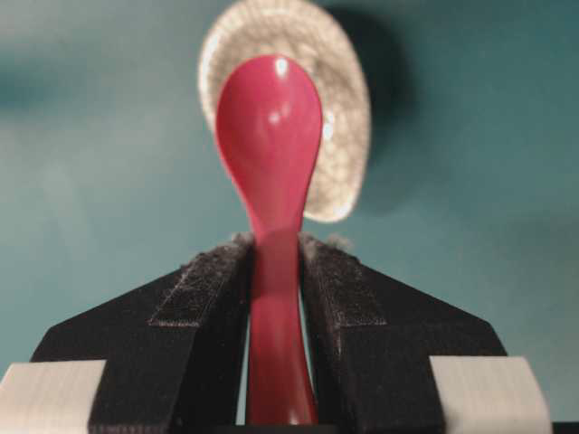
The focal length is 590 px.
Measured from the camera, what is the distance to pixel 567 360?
24.0cm

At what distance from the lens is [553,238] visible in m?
0.232

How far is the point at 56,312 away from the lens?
30.5 centimetres

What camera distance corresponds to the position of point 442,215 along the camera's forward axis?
242 millimetres

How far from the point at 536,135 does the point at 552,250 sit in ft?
0.152

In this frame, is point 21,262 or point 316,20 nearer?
point 316,20

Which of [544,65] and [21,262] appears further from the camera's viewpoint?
[21,262]

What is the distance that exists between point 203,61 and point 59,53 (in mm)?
90

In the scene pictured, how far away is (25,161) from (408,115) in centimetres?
18.8

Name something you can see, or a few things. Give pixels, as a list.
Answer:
- spoon [271, 136]

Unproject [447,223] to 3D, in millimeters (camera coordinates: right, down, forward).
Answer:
(66, -1, 242)

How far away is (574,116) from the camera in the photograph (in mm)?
221

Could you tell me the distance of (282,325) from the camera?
0.144 meters

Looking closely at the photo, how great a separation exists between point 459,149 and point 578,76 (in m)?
0.050

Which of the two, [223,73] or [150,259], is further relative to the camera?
[150,259]

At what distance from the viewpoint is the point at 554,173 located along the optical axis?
227 mm

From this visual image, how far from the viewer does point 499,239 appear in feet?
0.780

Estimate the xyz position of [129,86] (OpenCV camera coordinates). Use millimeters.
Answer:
(-72, -64, 269)
